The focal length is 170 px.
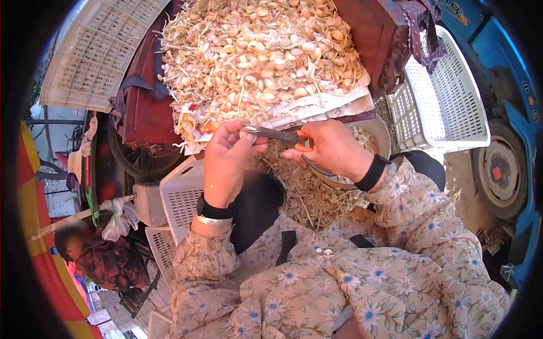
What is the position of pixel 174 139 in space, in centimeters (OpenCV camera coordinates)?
(-30.1, -9.3, 41.6)

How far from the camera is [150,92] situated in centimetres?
32.9

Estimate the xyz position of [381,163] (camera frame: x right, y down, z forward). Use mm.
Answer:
(151, -15, 233)

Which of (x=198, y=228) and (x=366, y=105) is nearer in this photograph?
(x=198, y=228)

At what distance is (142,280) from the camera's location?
0.666m

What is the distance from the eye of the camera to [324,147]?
24.7 cm

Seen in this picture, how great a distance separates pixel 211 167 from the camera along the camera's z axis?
0.743 feet

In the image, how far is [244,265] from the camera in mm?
331

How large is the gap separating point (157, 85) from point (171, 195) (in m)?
0.534

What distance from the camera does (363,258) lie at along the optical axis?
0.662 ft

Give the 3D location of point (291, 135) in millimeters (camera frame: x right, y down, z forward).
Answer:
(15, -60, 270)

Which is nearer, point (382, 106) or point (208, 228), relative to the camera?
point (208, 228)

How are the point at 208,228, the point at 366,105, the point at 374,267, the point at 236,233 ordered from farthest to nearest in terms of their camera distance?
1. the point at 236,233
2. the point at 366,105
3. the point at 208,228
4. the point at 374,267

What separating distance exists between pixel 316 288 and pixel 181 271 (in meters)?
0.216

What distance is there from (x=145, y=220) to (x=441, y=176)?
103.5cm

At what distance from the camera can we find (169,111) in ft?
1.316

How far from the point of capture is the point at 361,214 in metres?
0.348

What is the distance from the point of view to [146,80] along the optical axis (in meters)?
0.318

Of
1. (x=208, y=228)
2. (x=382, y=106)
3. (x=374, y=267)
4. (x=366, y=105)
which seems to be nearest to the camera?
(x=374, y=267)

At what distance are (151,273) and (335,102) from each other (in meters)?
1.749

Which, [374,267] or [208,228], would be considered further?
[208,228]

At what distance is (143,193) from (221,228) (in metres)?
0.642

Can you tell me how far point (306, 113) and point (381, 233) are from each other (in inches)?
11.22
